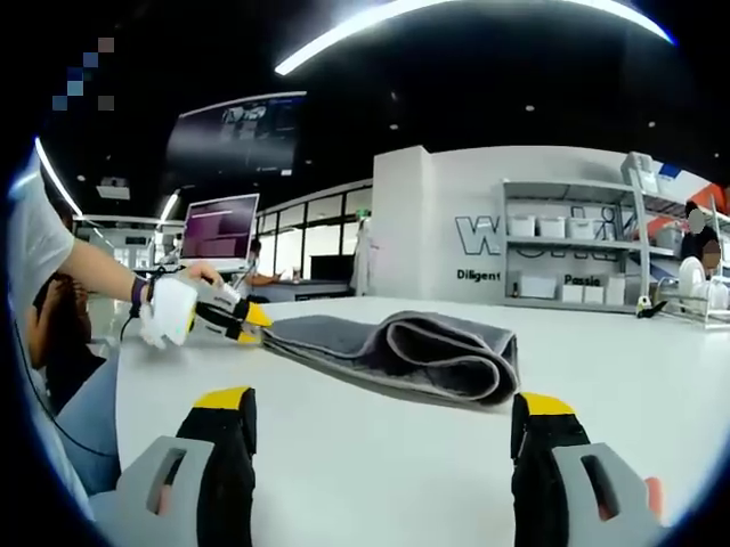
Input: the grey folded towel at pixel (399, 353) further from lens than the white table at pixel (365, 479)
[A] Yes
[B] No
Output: A
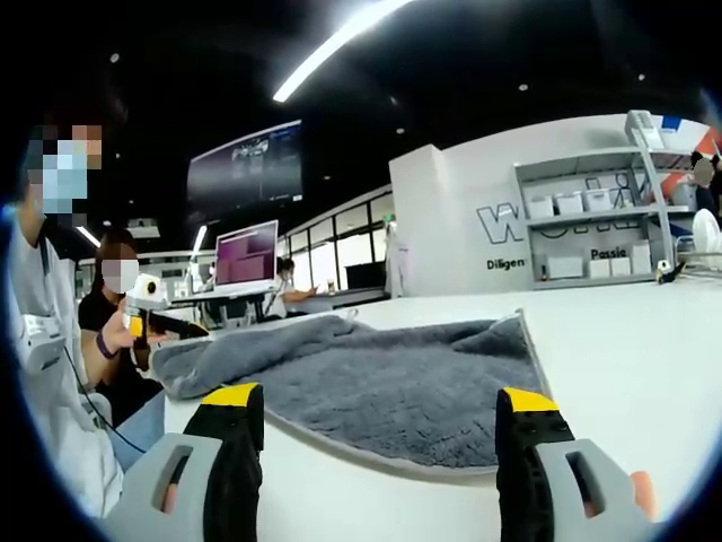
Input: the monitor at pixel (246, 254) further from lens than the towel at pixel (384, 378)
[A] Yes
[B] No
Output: A
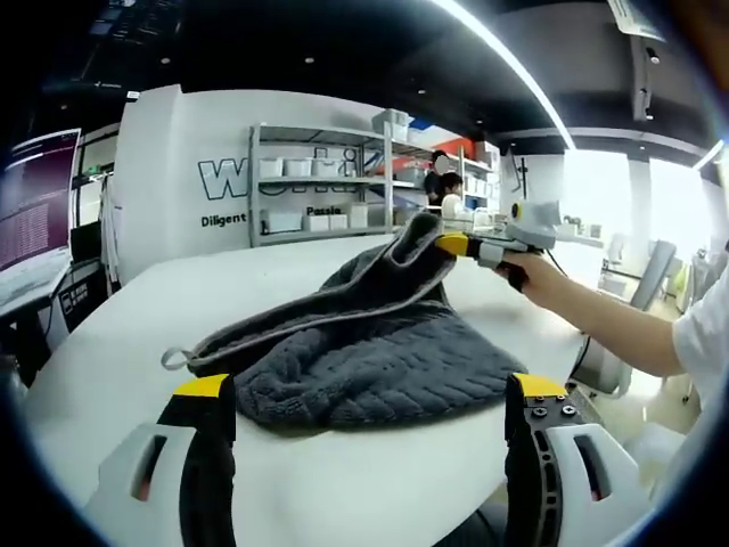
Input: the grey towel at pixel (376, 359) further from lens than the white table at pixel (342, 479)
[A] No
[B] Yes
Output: B
